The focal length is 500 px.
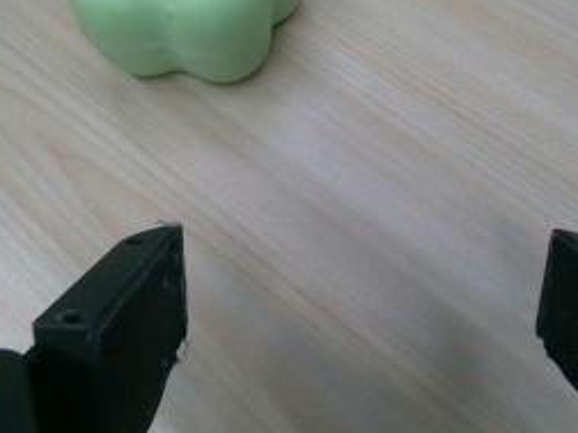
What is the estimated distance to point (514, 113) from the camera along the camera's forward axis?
14.3 centimetres

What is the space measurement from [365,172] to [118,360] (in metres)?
0.090

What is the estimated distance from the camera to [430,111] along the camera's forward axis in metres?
0.144

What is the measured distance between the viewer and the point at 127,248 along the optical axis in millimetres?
85

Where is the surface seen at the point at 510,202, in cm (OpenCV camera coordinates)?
(6.1, -0.4, 13.4)

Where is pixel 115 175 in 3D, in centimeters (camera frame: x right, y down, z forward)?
(-4.9, -1.2, 14.3)

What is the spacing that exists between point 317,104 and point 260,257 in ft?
0.161

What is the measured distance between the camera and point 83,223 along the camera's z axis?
139mm

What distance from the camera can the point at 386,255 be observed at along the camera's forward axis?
132 millimetres

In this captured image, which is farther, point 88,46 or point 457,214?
point 88,46

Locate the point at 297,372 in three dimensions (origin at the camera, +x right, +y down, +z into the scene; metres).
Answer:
(0.002, 0.039, 0.124)

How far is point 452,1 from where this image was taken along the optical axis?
0.514 feet

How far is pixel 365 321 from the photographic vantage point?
127 millimetres

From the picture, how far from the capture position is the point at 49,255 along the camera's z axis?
13.7 cm

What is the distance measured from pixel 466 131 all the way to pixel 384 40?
0.128 ft

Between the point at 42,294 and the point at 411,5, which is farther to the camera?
the point at 411,5

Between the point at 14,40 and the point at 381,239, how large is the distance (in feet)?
0.427

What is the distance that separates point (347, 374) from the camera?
0.402 ft

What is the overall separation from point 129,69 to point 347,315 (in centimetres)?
9.0
